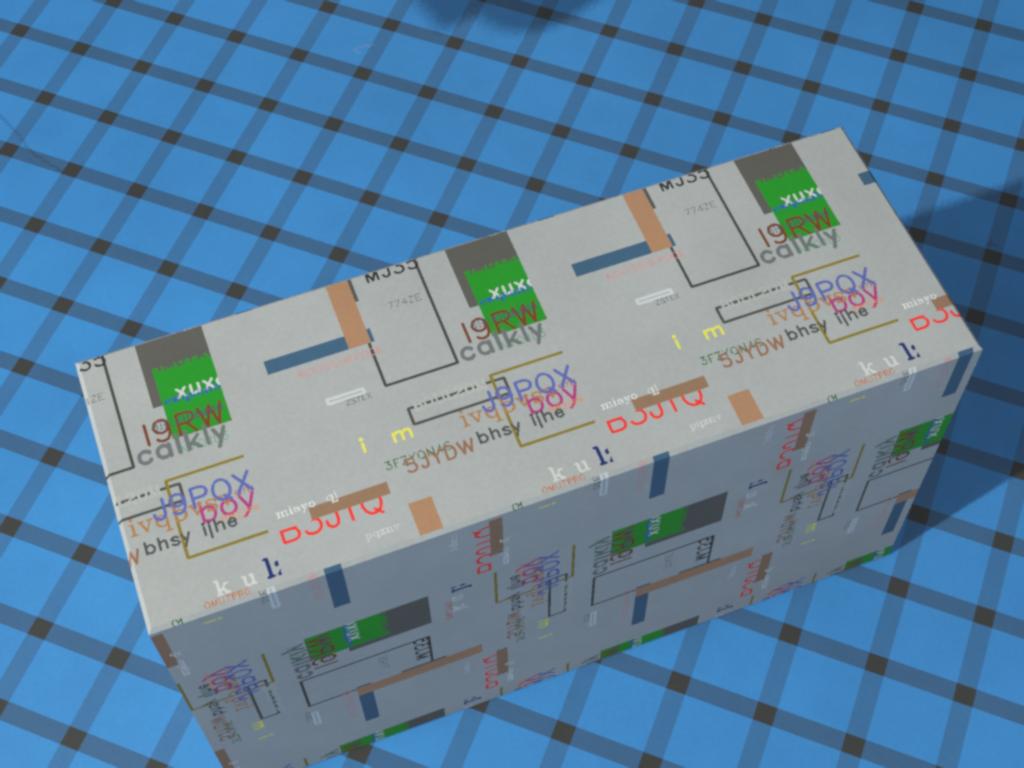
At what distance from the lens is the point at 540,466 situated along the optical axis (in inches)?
11.23

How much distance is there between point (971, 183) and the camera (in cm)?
43.6

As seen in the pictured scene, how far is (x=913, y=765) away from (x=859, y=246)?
122 millimetres

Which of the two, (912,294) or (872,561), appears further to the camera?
(872,561)

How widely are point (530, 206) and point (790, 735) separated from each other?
162 millimetres

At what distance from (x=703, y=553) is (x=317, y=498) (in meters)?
0.092

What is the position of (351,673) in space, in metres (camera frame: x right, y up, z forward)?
(-0.033, -0.059, 0.317)

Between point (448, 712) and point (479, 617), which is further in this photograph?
point (448, 712)

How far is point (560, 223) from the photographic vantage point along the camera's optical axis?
1.029 feet

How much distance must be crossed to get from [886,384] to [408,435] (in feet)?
0.298

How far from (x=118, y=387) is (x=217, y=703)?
65 mm

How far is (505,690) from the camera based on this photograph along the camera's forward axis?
358 mm

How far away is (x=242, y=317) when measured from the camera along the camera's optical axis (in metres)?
0.303

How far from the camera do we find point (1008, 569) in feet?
1.233

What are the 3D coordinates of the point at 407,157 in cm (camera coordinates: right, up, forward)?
(-3.0, 6.4, 44.4)

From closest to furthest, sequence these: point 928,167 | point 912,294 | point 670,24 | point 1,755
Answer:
1. point 912,294
2. point 1,755
3. point 928,167
4. point 670,24

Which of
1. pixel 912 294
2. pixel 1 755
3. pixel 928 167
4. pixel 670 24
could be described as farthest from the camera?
pixel 670 24

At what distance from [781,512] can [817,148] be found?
0.076 metres

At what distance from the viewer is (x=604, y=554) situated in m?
0.314

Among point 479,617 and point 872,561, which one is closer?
point 479,617

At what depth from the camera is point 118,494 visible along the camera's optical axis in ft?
0.929

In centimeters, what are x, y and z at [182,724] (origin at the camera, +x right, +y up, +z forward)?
(-7.6, -7.8, 35.8)

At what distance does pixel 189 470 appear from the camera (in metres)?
0.286
